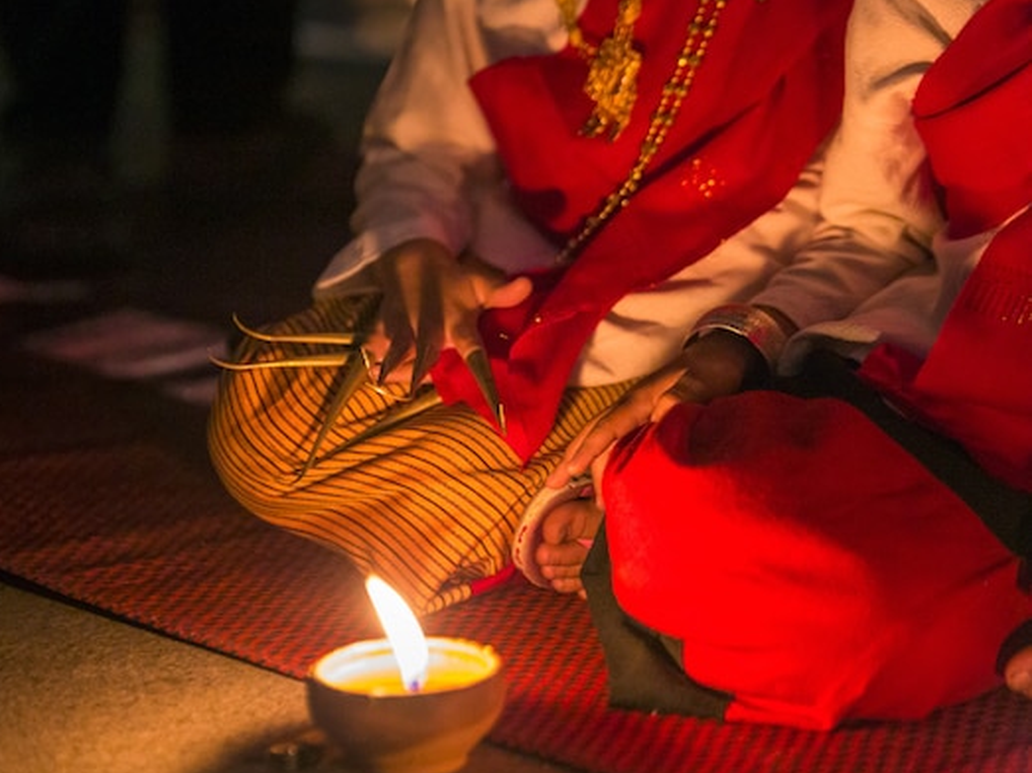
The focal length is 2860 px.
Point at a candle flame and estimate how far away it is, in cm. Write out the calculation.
Location: (401, 633)
Endpoints: (377, 576), (421, 687)
Apparent size = √((421 - 377)² + (687 - 576)²) = 119 px
True size ≈ 7.9 cm
Distance from the camera = focal length · true size / apparent size = 2860 · 7.9 / 119 = 189.9 cm
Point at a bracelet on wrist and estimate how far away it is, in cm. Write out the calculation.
Location: (744, 328)
Endpoints: (697, 320), (786, 342)
Apparent size = √((786 - 697)² + (342 - 320)²) = 92 px
True size ≈ 7.1 cm
Distance from the camera = focal length · true size / apparent size = 2860 · 7.1 / 92 = 220.7 cm
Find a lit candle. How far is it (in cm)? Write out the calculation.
Location: (407, 695)
Endpoints: (308, 679), (500, 710)
Apparent size = √((500 - 308)² + (710 - 679)²) = 194 px
True size ≈ 12.9 cm
Distance from the camera = focal length · true size / apparent size = 2860 · 12.9 / 194 = 190.2 cm
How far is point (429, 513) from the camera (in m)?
2.33
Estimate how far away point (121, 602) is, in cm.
234.7
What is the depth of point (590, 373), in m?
2.34
